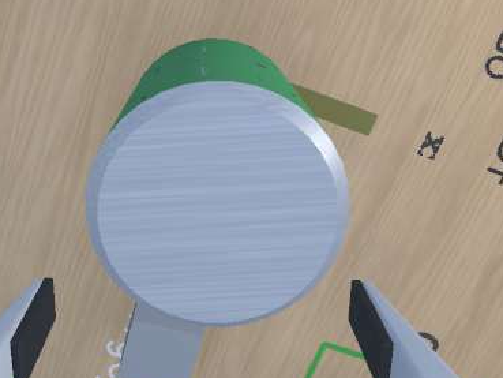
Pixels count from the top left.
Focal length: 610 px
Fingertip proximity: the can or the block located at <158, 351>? the can
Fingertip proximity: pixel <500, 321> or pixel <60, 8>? pixel <60, 8>
